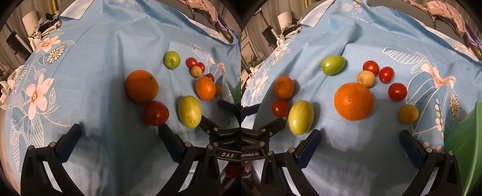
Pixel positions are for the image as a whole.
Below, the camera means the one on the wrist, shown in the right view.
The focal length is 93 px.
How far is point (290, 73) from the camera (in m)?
0.15
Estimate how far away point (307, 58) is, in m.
0.15
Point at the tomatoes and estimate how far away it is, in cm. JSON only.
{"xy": [386, 74], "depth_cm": 13.5}
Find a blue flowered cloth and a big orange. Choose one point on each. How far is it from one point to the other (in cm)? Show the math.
Blue flowered cloth: at (361, 150), depth ≈ 9.9 cm
Big orange: at (353, 101), depth ≈ 8.9 cm
Gap across the image ≈ 5.8 cm
Depth gap = 9.9 - 8.9 = 1.0 cm
Distance = √(gap across the image² + depth gap²) = √(5.8² + 1.0²) = 5.9 cm
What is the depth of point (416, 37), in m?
0.29
